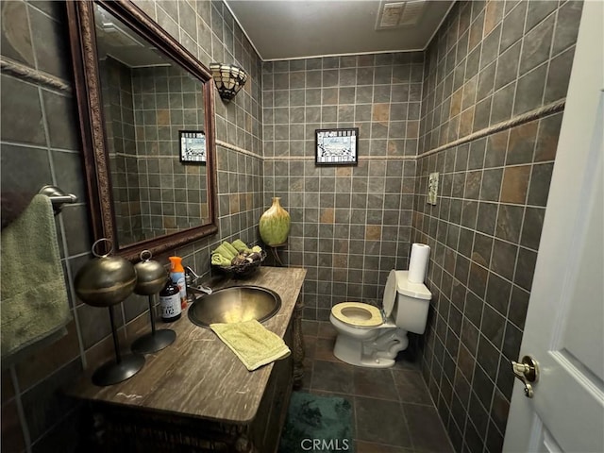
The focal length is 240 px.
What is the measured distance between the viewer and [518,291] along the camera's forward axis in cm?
88

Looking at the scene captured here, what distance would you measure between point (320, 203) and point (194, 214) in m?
1.27

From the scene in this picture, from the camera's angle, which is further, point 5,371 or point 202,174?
point 202,174

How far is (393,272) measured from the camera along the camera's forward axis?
78.5 inches

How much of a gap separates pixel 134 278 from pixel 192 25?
1.27 meters

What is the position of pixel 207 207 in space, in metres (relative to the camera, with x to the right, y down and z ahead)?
(-0.54, -0.11, 1.38)

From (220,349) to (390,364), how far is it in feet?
5.21

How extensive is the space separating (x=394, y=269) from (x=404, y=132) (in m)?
1.23

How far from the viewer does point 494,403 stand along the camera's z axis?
0.98 m

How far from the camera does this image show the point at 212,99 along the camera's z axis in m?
1.38

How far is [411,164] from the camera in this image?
7.00 ft

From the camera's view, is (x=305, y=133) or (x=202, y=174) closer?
(x=202, y=174)

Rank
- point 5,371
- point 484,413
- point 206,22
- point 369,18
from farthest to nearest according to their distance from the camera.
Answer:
1. point 369,18
2. point 206,22
3. point 484,413
4. point 5,371

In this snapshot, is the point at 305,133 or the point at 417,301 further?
the point at 305,133

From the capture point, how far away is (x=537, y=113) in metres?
0.83

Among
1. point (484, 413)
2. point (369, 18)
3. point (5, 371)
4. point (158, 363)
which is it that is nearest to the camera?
point (5, 371)

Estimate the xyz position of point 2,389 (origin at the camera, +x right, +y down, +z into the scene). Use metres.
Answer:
(-0.66, 0.36, 0.53)

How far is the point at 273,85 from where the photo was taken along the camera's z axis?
7.28 ft

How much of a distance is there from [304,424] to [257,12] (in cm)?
255

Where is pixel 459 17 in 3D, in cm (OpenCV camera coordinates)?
(93, -124, 143)

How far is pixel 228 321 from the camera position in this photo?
4.11 ft

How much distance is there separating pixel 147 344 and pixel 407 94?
95.6 inches

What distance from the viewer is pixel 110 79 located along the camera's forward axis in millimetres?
800
